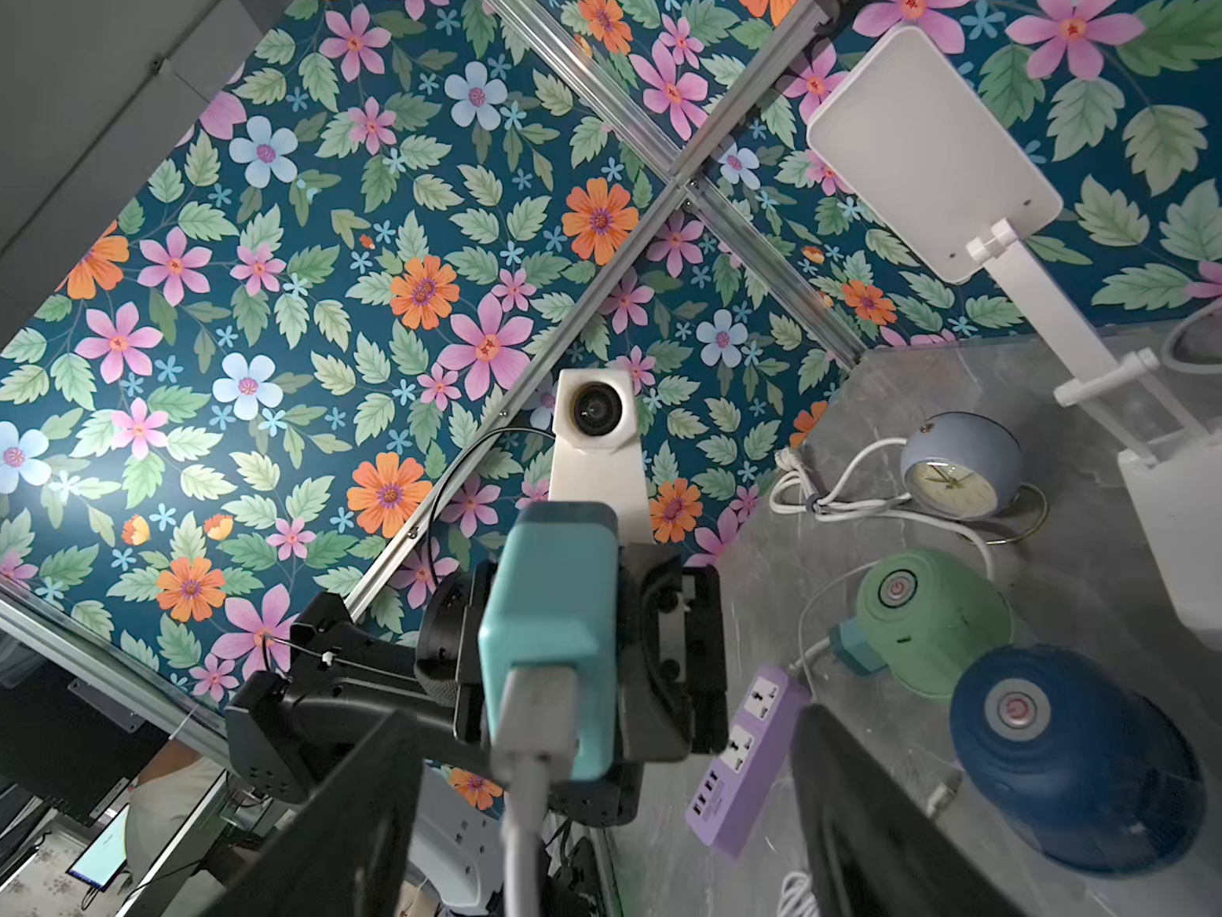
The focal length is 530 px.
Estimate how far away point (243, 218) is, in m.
0.724
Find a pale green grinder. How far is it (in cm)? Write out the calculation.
Position in the image: (933, 618)
Endpoints: (881, 659), (976, 572)
Apparent size = sqrt((976 - 881)^2 + (659 - 572)^2) = 129 px
Real size: about 7.9 cm
Distance = focal length * real size / apparent size = 530 * 7.9 / 129 = 32.5 cm
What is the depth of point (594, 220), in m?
0.838
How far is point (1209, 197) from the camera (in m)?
0.402
